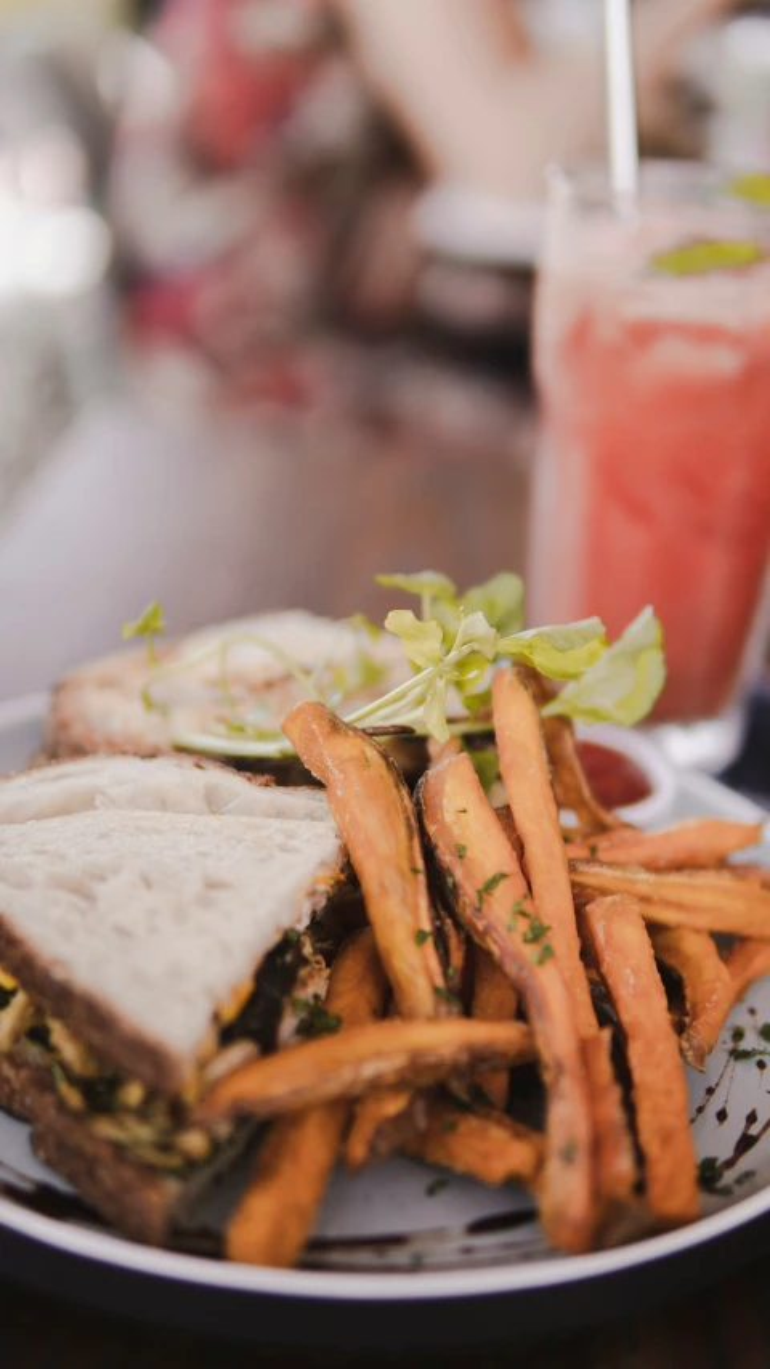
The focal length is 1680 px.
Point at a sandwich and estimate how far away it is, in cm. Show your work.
Location: (215, 684)
Edges: (48, 723), (395, 642)
Span in the image = √((395 − 48)² + (723 − 642)²) = 356 px
Actual span ≈ 8.8 cm
Distance = focal length × actual span ÷ span in the image = 1680 × 8.8 ÷ 356 = 41.5 cm
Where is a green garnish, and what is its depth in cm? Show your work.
Location: (437, 668)
Edges: (143, 692), (658, 654)
Span in the image = √((658 − 143)² + (692 − 654)²) = 516 px
Actual span ≈ 11.6 cm
Distance = focal length × actual span ÷ span in the image = 1680 × 11.6 ÷ 516 = 37.8 cm
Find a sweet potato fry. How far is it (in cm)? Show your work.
Location: (530, 976)
Edges: (453, 759), (587, 1246)
Span in the image = √((587 − 453)² + (1246 − 759)²) = 505 px
Actual span ≈ 9.5 cm
Distance = focal length × actual span ÷ span in the image = 1680 × 9.5 ÷ 505 = 31.6 cm
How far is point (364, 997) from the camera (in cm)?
32.0
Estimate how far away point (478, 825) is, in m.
0.328
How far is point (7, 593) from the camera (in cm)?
54.8
